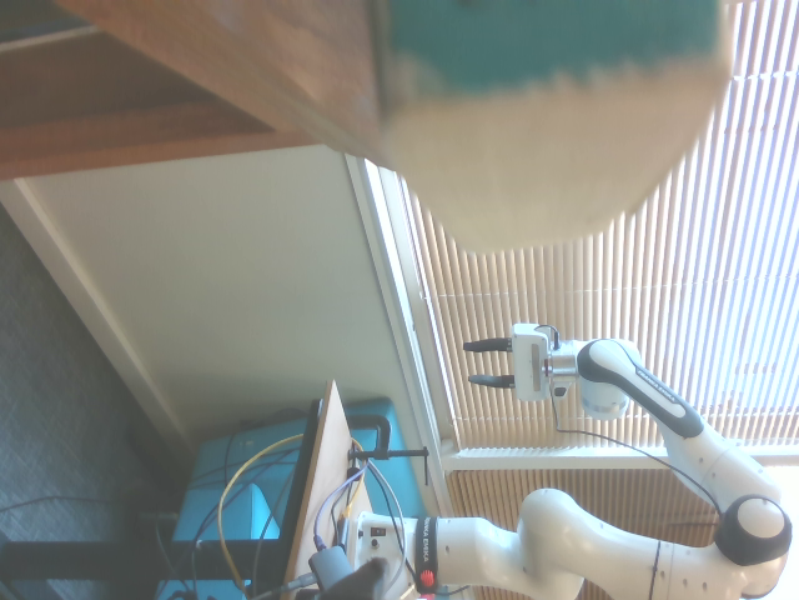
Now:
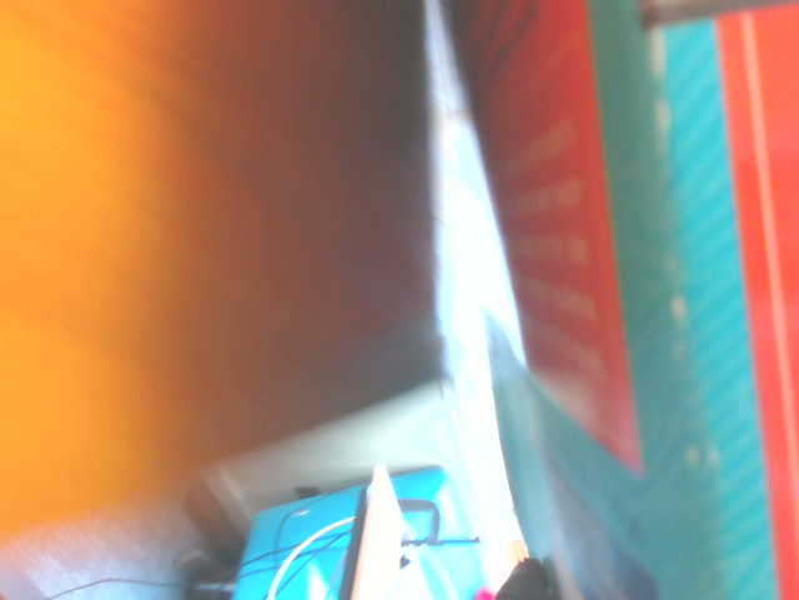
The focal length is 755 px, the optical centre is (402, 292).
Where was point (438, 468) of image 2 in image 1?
[388, 399]
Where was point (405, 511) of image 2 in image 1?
[353, 429]
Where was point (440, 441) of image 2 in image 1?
[383, 374]
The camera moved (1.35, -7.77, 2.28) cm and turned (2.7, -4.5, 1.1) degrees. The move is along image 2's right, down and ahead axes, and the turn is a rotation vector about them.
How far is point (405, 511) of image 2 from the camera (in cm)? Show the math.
Match in image 1: (353, 429)
Lens distortion: small
With the camera's turn undone = (353, 429) rotated by (-2.7, 4.5, -1.1) degrees = (415, 466)
Parallax in y = 466 - 511 = -45 px
Pixels from centre = 466 - 292 = 174 px
Depth = (focal length * move down - pixels from centre * move ahead) / parallax = (755 * (-7.77) - 174 * 2.28) / (-45) = (-5866.35 - 396.72) / (-45) = -6263.07 / (-45) = 139.2 cm
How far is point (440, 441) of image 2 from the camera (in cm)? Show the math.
Match in image 1: (383, 374)
Lens distortion: small
With the camera's turn undone = (383, 374) rotated by (-2.7, 4.5, -1.1) degrees = (444, 410)
Parallax in y = 410 - 441 = -31 px
Pixels from centre = 410 - 292 = 118 px
Depth = (focal length * move down - pixels from centre * move ahead) / parallax = (755 * (-7.77) - 118 * 2.28) / (-31) = (-5866.35 - 269.04) / (-31) = -6135.39 / (-31) = 197.9 cm
